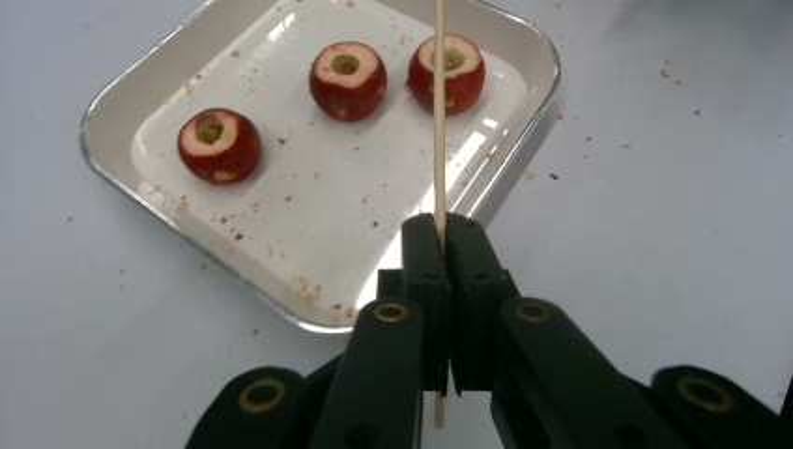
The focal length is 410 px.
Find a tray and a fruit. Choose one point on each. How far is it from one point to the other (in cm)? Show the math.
Tray: pixel (122, 113), depth ≈ 16.6 cm
Fruit: pixel (346, 79), depth ≈ 15.5 cm
Offset in the image plane ≈ 9.5 cm
Depth offset = 16.6 − 15.5 = 1.1 cm
Straight-line distance = √(offset in the image plane² + depth offset²) = √(9.5² + 1.1²) = 9.6 cm
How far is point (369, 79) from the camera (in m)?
0.156
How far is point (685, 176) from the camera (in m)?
0.159
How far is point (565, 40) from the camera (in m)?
0.190
